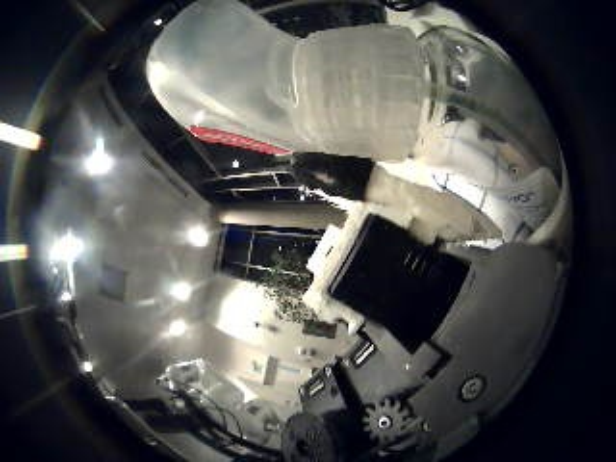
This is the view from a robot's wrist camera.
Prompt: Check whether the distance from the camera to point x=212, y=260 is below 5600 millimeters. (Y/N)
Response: Y

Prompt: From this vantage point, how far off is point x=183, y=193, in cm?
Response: 280.7 centimeters

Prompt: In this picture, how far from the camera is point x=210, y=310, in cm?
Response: 331.1 centimeters

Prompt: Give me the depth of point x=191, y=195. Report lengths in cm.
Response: 309.2 centimeters

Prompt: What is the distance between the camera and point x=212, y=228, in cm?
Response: 382.9 centimeters

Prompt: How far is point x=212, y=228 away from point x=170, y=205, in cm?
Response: 142.6 centimeters

